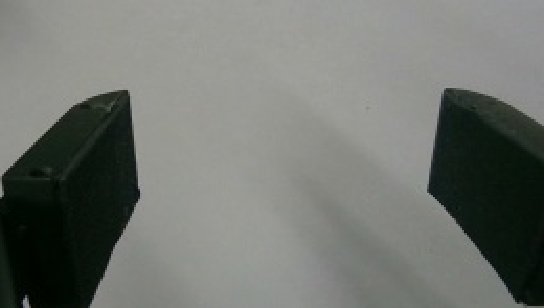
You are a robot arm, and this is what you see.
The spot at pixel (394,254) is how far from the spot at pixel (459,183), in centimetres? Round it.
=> 6 cm
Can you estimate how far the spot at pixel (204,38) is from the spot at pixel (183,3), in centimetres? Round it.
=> 3 cm
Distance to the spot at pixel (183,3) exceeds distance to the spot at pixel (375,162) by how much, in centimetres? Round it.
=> 6 cm
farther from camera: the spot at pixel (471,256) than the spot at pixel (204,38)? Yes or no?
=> no
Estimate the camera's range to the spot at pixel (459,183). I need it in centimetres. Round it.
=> 10 cm
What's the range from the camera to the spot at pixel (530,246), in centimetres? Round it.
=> 8 cm
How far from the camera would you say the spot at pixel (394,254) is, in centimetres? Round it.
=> 15 cm
